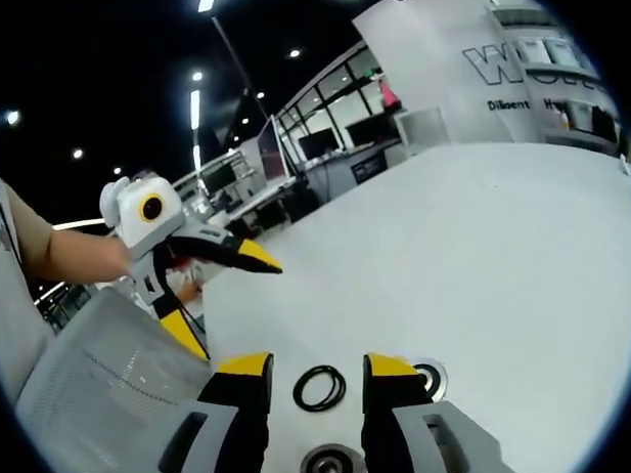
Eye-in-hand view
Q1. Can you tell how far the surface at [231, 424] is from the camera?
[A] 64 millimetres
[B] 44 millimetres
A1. B

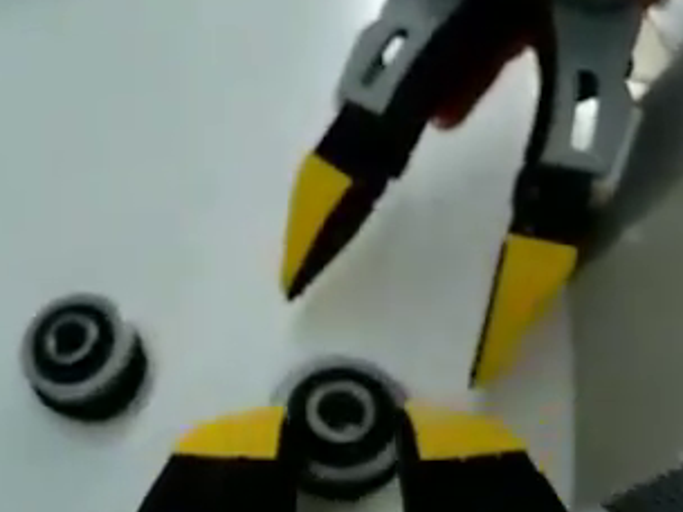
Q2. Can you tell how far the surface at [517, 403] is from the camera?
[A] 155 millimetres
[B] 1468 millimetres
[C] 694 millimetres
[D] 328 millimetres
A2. A

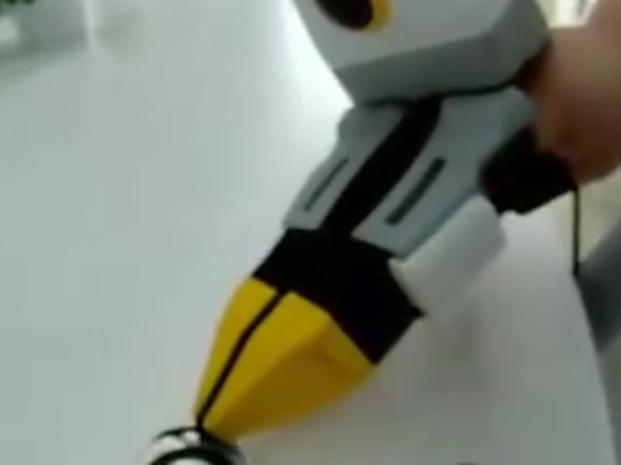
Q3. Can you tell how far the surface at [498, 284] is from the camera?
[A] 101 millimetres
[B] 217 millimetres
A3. B

